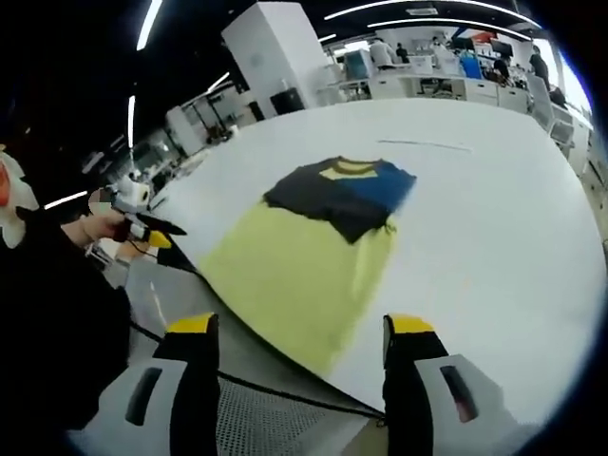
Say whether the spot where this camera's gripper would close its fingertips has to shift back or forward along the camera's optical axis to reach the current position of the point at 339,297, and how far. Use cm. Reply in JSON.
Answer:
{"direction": "forward", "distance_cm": 12.8}

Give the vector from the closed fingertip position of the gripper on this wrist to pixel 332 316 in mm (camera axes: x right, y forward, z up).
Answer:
(29, 112, -58)

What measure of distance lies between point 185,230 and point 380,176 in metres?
0.612

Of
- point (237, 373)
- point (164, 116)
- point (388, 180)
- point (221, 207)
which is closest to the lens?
point (237, 373)

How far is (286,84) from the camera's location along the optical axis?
2.381 metres

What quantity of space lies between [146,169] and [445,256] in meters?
6.608

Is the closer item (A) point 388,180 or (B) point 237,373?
(B) point 237,373

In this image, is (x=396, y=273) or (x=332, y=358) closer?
(x=332, y=358)

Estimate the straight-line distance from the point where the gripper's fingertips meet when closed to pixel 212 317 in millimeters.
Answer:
68

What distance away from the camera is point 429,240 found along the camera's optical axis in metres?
0.255

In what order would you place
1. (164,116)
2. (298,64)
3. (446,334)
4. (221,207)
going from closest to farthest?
(446,334) < (221,207) < (298,64) < (164,116)

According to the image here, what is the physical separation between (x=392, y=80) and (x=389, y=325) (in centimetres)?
255.4

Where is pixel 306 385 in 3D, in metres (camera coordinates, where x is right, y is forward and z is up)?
(0.007, 0.186, -0.186)

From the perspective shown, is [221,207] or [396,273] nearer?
[396,273]

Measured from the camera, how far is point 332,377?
18.1 centimetres

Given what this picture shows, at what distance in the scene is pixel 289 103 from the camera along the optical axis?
245.1 centimetres

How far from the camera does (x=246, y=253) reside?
395 millimetres

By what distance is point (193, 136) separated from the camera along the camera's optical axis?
16.683ft

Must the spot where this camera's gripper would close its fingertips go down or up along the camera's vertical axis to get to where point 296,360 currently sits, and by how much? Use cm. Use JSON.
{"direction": "down", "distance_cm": 10.8}

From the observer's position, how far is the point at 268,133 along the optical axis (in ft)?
3.576

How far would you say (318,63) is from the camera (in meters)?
2.438

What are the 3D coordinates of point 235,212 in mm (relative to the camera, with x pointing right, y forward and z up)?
(-183, 543, 46)

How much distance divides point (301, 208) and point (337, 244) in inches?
5.18

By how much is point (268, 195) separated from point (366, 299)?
0.355m

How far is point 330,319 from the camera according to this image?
0.781 feet

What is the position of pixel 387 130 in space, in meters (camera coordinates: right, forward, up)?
(0.288, 0.570, 0.328)

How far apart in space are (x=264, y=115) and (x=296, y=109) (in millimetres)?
924
